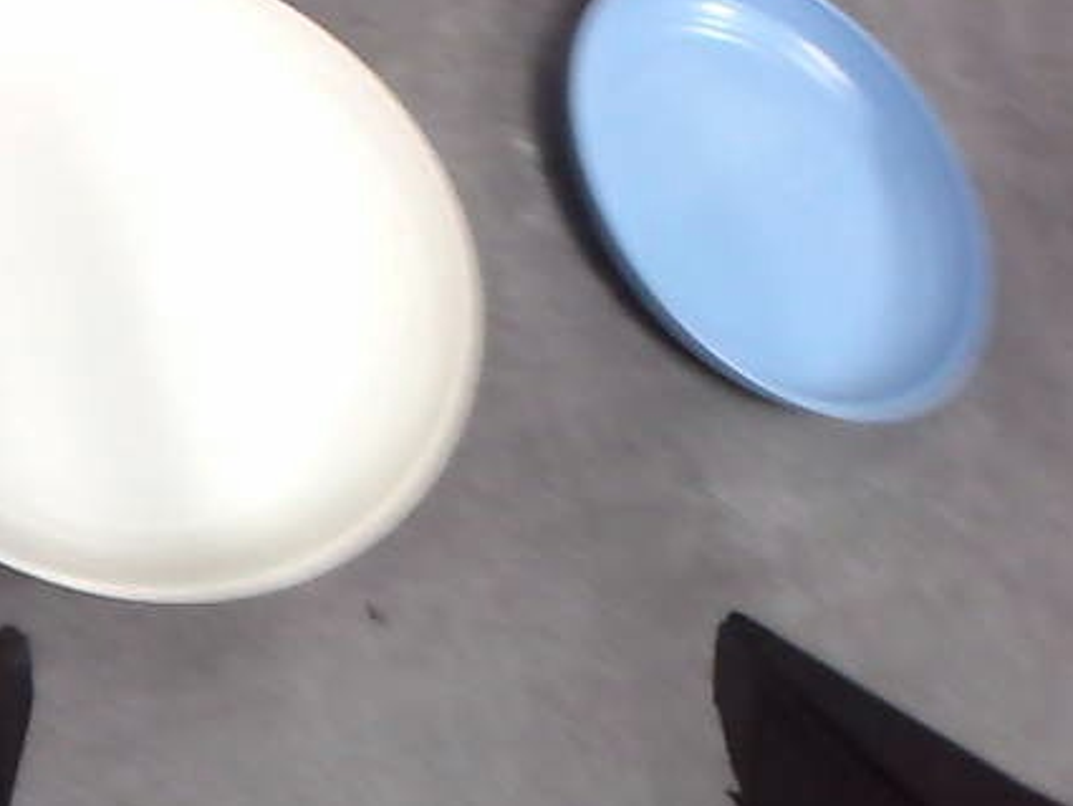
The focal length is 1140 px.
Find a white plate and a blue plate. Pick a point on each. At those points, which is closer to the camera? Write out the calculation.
White plate: pixel (119, 264), depth: about 34.4 cm
Blue plate: pixel (781, 193), depth: about 47.6 cm
Compare the depths: 34.4 < 47.6
Closer: white plate
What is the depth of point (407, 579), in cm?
35.2
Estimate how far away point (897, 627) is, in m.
0.424
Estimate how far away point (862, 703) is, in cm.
10.0
